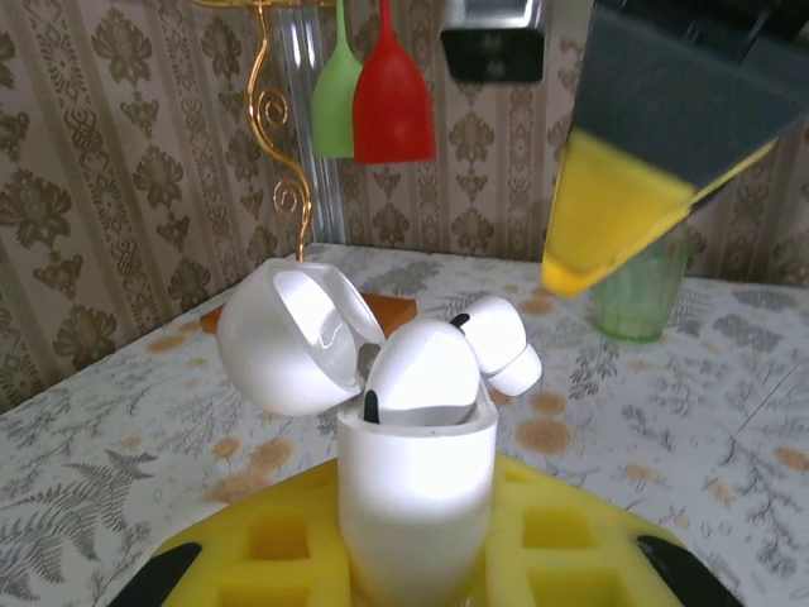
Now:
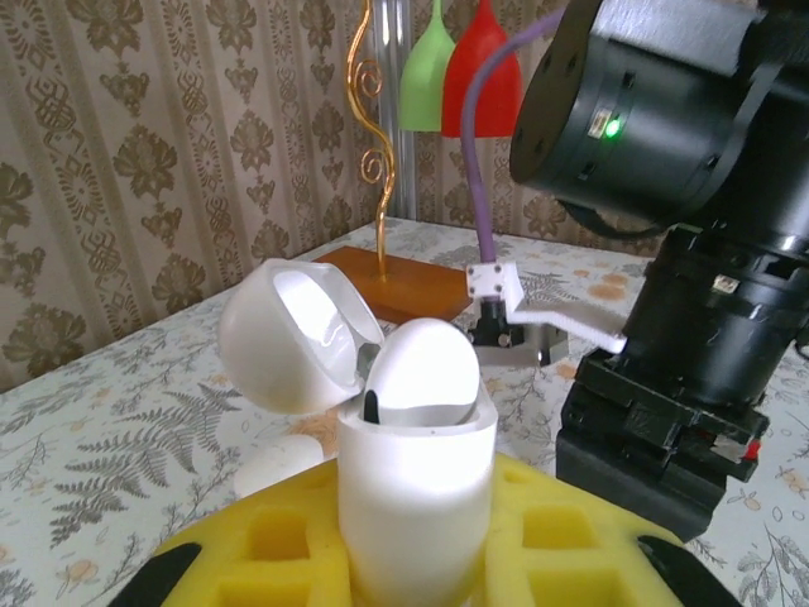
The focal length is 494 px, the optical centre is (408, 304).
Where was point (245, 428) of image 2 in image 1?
[158, 497]
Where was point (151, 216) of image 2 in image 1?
[45, 267]
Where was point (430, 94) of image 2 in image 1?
[341, 119]
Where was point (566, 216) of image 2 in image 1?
[494, 230]
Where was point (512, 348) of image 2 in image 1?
hidden
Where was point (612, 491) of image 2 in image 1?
hidden
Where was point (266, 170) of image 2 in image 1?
[177, 206]
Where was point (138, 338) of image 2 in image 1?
[38, 402]
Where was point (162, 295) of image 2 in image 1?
[66, 350]
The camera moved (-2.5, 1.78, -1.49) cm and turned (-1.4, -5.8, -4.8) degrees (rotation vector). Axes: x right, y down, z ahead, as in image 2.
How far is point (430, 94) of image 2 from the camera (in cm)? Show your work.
Same point in image 1: (341, 119)
Lens distortion: small
Corrected for the turn = (341, 119) rotated by (1.4, 5.8, 4.8) degrees = (407, 104)
Parallax in x = 407 - 430 = -23 px
Pixels from centre = 407 - 408 = -1 px
Depth = (focal length · move right - pixels from centre · move ahead) / parallax = (494 · (-2.5) - (-1) · (-1.49)) / (-23) = (-1235 - 1.49) / (-23) = -1236.49 / (-23) = 53.8 cm
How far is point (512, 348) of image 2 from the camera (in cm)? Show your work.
Same point in image 1: hidden, so can't triangulate
Estimated depth ≈ 23.0 cm
